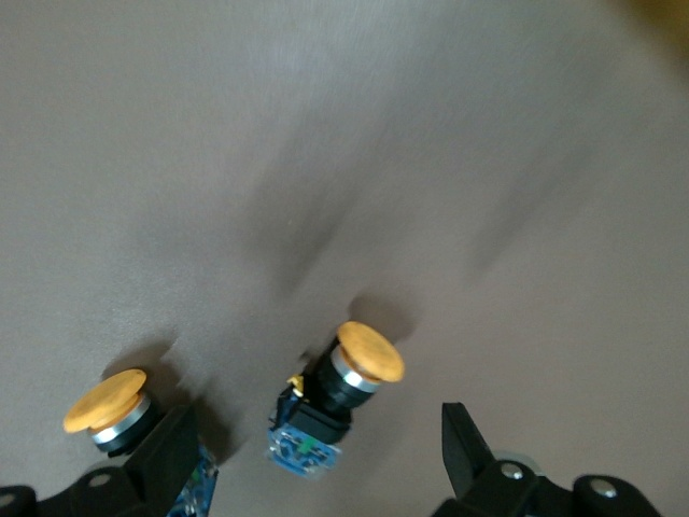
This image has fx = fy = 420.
**Question:** Relative to the hand, does the yellow button near (109, 403) fall on the left or right?
**Answer:** left

**Question:** Please report the distance between the lens and the yellow button near (109, 403). Round it. Spell it out.
**Answer:** nineteen centimetres

